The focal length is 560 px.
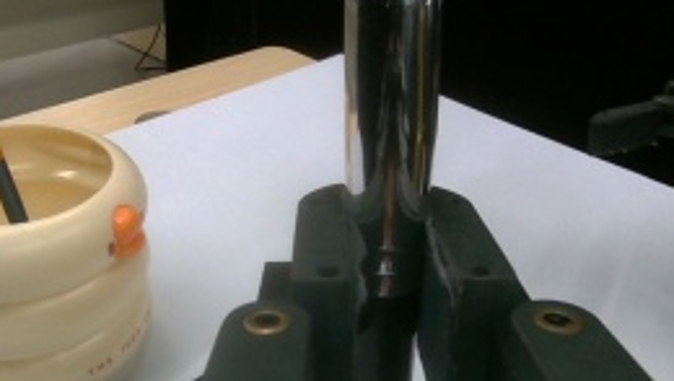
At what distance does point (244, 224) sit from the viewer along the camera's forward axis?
37.9 cm

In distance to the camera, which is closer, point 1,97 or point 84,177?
point 84,177

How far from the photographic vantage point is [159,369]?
0.273 metres

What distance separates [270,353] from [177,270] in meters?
0.283

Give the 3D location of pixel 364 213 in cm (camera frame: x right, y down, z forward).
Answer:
(0.4, 0.3, 7.8)

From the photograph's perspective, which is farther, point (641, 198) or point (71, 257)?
point (641, 198)

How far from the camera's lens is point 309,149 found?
0.477 meters

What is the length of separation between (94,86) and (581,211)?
1789 mm

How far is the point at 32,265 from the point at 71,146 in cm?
8.1

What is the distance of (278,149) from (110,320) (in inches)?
9.81

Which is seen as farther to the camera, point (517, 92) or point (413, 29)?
point (517, 92)

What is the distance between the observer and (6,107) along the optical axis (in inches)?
64.83

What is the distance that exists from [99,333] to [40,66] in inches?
70.49

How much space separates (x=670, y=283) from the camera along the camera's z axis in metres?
0.396

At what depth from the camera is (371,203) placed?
3.03 inches

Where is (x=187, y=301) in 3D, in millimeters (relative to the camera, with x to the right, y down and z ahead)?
(-84, 62, 312)

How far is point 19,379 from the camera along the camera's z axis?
0.226 metres

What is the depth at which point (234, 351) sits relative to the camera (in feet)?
0.208

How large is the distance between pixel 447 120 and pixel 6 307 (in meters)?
0.440

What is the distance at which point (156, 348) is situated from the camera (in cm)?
28.3

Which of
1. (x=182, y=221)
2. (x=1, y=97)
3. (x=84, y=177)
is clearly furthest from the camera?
(x=1, y=97)

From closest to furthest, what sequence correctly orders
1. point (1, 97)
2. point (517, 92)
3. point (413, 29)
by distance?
point (413, 29)
point (517, 92)
point (1, 97)

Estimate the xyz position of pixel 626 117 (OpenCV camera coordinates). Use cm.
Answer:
(15.7, -4.0, 30.8)
